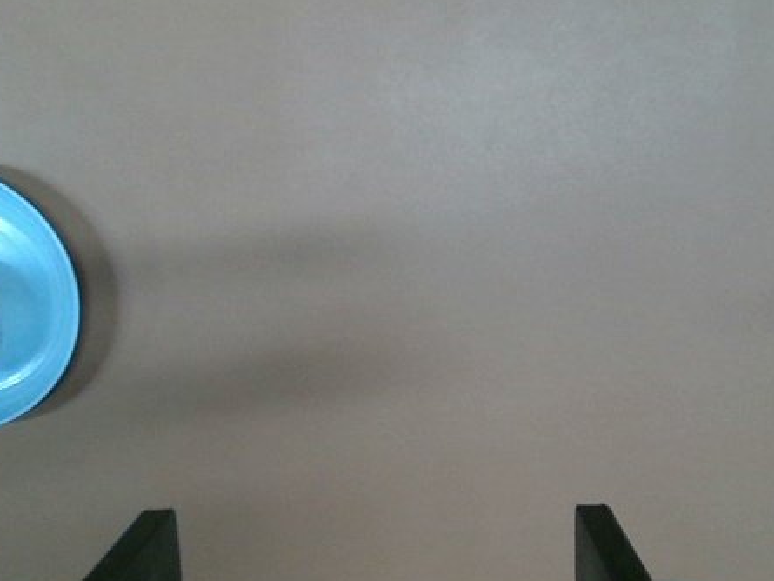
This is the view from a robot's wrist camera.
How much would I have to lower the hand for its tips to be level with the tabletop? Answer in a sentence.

The tips are 348 millimetres up.

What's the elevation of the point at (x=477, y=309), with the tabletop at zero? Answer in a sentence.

Its height is 0 millimetres.

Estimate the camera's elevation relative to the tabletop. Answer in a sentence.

It's 500 millimetres up.

